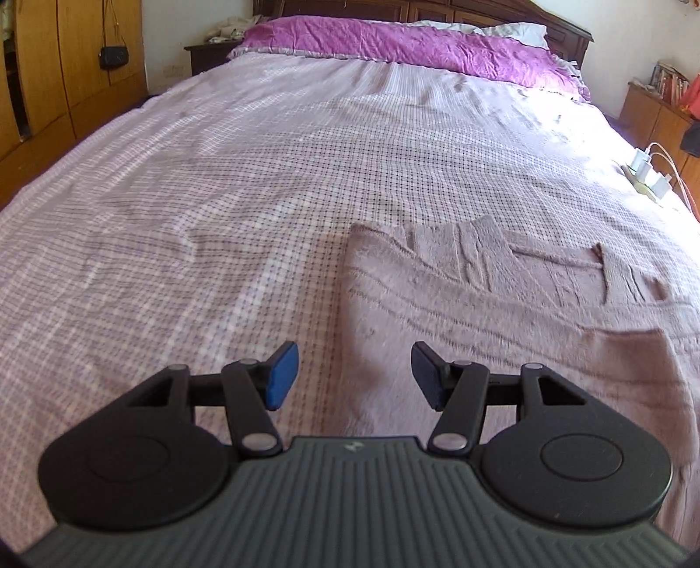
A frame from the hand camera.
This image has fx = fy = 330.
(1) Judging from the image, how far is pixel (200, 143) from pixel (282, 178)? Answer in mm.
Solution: ~190 mm
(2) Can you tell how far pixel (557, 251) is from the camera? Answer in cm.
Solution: 31.1 cm from the camera.
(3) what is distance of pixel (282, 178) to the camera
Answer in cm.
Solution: Estimated at 36.4 cm.
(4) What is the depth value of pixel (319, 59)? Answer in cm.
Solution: 108.6 cm.
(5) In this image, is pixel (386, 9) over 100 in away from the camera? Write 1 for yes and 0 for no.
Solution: 0
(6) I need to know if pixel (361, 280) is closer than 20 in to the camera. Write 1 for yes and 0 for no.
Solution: 1
